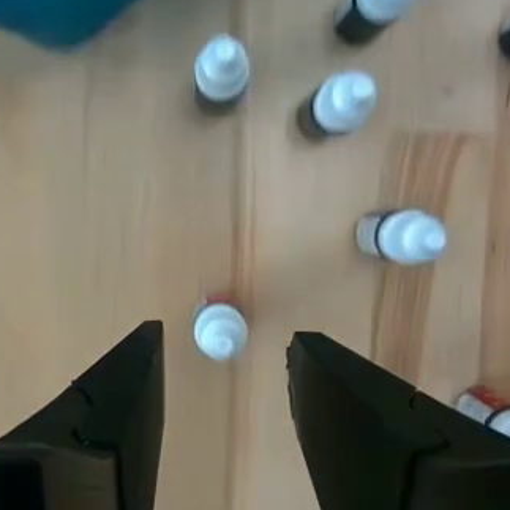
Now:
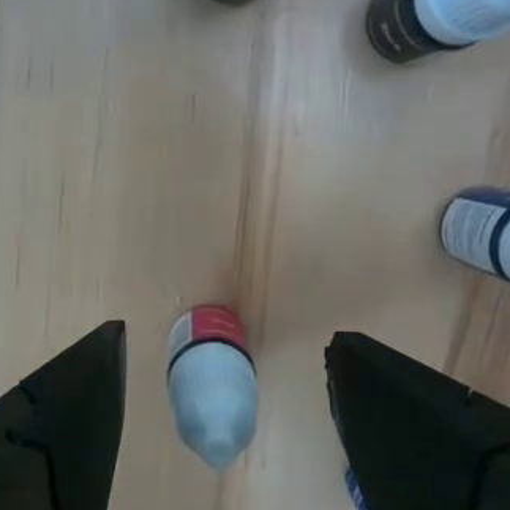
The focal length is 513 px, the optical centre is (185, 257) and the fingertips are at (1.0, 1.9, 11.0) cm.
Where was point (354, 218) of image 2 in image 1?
[302, 233]
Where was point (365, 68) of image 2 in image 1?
[299, 147]
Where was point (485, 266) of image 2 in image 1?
[376, 253]
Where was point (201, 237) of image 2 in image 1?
[209, 249]
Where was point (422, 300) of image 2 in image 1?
[351, 282]
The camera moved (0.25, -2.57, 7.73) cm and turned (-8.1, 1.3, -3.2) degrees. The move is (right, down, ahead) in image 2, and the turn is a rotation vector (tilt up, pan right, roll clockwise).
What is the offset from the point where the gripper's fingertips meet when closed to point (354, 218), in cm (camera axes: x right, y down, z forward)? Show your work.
Same point in image 1: (302, 233)
Lens distortion: small
With the camera's turn undone = (302, 233) rotated by (8.1, -1.3, 3.2) degrees = (295, 166)
Shift in x = 295 − 354 = -59 px
Pixels from centre = 295 − 185 = 110 px
Depth = (focal length × move right − pixels from centre × move ahead) / shift = (513 × 0.25 − 110 × 7.73) / (-59) = (128.25 − 850.3) / (-59) = -722.05 / (-59) = 12.2 cm
Right of the camera = (x − centre x) × depth / focal length = (354 − 185) × 12.2 / 513 = 4.0 cm
Down from the camera = (y − centre y) × depth / focal length = (218 − 257) × 12.2 / 513 = -0.9 cm
From the fingertips = (right, down, depth) − fingertips = (4.0, -0.9, 12.2) − (1.0, 1.9, 11.0) = (3.0, -2.8, 1.2) cm
Would the fingertips close on that exact spot? no
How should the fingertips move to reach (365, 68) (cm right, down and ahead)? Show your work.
Same point in image 1: (299, 147)
Lens distortion: small
With the camera's turn undone = (299, 147) rotated by (8.1, -1.3, 3.2) degrees = (299, 76)
Shift in x = 299 − 365 = -66 px
Pixels from centre = 299 − 185 = 114 px
Depth = (focal length × move right − pixels from centre × move ahead) / shift = (513 × 0.25 − 114 × 7.73) / (-66) = (128.25 − 881.22) / (-66) = -752.97 / (-66) = 11.4 cm
Right of the camera = (x − centre x) × depth / focal length = (365 − 185) × 11.4 / 513 = 4.0 cm
Down from the camera = (y − centre y) × depth / focal length = (68 − 257) × 11.4 / 513 = -4.2 cm
From the fingertips = (right, down, depth) − fingertips = (4.0, -4.2, 11.4) − (1.0, 1.9, 11.0) = (3.0, -6.1, 0.4) cm
Would the fingertips close on that exact spot? no
